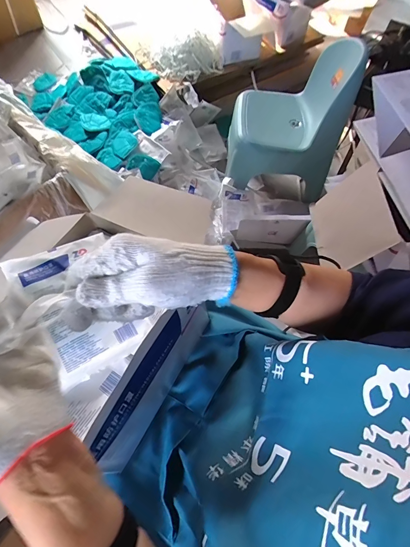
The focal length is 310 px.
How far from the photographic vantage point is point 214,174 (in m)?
1.288

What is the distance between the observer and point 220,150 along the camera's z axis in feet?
4.920

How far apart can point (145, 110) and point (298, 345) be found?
130.0 cm

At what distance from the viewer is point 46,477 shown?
0.210 metres

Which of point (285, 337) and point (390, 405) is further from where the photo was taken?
point (285, 337)

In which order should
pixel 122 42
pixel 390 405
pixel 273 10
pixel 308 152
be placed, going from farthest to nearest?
pixel 122 42 → pixel 273 10 → pixel 308 152 → pixel 390 405

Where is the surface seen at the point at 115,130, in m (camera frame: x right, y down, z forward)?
(-0.364, -0.583, 1.249)

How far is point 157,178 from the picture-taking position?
3.978ft

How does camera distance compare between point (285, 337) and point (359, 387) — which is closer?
point (359, 387)

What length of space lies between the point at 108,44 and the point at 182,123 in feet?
2.318

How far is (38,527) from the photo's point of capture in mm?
209

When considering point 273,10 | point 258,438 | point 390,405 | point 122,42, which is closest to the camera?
point 390,405

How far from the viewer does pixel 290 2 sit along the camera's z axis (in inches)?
48.92

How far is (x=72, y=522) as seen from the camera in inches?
8.37

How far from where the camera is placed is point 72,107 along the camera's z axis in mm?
1317

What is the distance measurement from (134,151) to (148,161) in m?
0.081

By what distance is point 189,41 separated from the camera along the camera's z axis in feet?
4.269

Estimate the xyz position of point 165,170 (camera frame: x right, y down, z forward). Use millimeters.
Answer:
(-155, -405, 1208)

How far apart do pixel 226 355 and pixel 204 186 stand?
0.920 m

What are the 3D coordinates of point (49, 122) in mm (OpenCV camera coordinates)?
(-679, -657, 1334)

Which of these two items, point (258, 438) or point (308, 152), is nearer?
point (258, 438)

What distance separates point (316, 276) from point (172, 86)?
1.286 meters

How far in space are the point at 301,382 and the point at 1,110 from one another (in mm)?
842
